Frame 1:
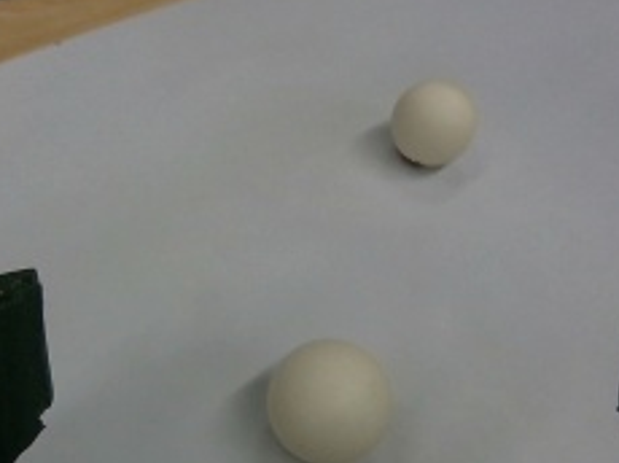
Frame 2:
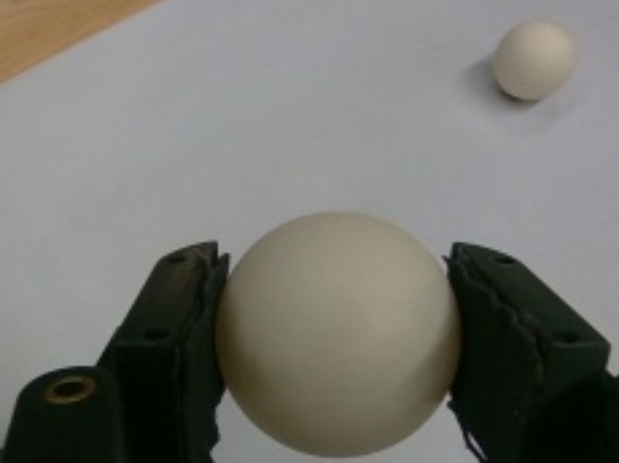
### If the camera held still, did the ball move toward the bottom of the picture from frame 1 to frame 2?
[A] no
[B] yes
[A]

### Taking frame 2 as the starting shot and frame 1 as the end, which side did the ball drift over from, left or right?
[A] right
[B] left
[A]

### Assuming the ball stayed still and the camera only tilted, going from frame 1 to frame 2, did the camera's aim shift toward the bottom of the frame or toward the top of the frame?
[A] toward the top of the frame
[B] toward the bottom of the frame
[B]

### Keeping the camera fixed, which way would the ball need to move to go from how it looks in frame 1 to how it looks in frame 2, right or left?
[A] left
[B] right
[B]

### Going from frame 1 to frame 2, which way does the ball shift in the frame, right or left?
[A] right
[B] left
[A]

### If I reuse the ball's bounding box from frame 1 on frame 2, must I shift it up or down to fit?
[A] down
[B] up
[B]

